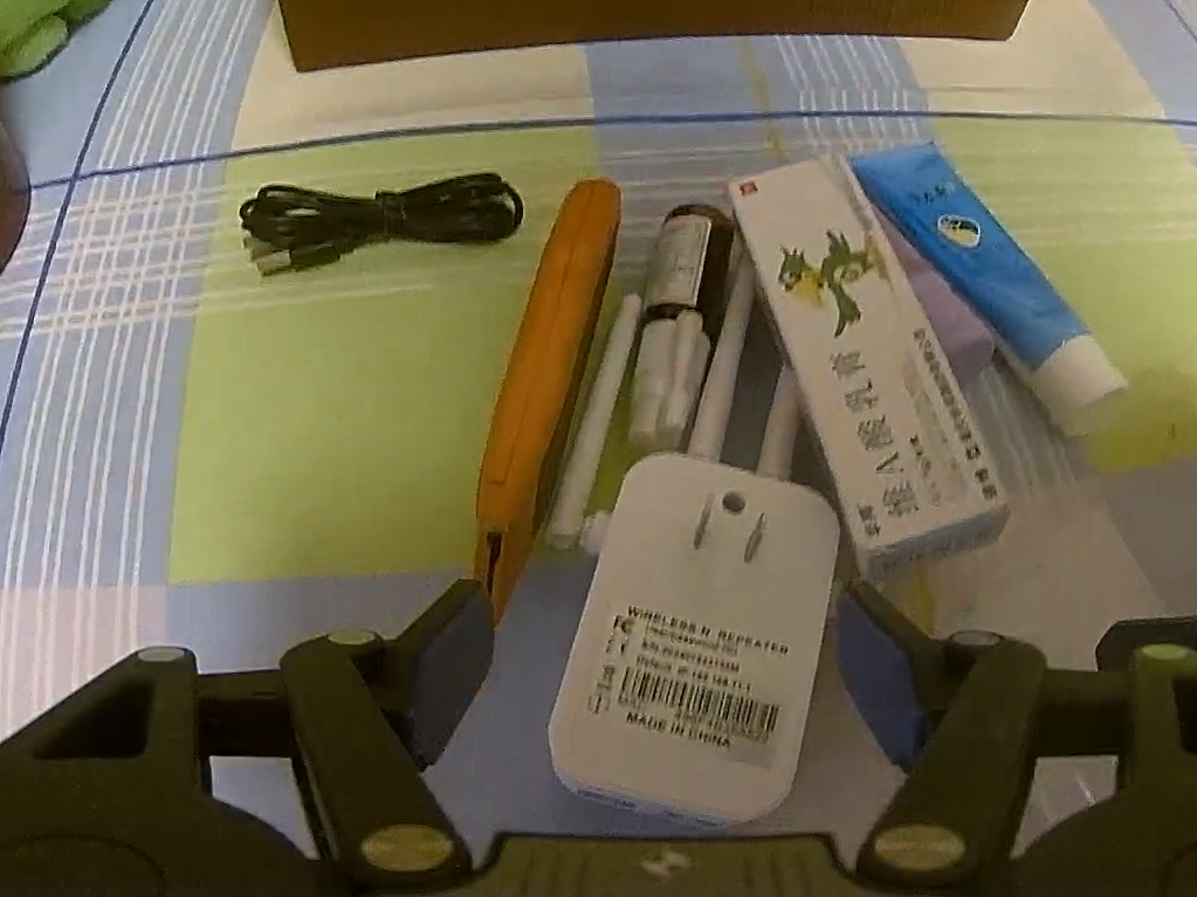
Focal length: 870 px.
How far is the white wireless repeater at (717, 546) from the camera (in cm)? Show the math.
Actual span ~ 5.6 cm
Opposite edges: (610, 518), (830, 577)
Span in the image = sqrt((830 - 610)**2 + (577 - 518)**2) = 228 px
Depth = focal length * actual span / span in the image = 870 * 5.6 / 228 = 21.4 cm
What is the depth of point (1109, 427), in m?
0.281
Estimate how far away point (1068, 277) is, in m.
0.316
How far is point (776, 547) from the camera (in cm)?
21.1
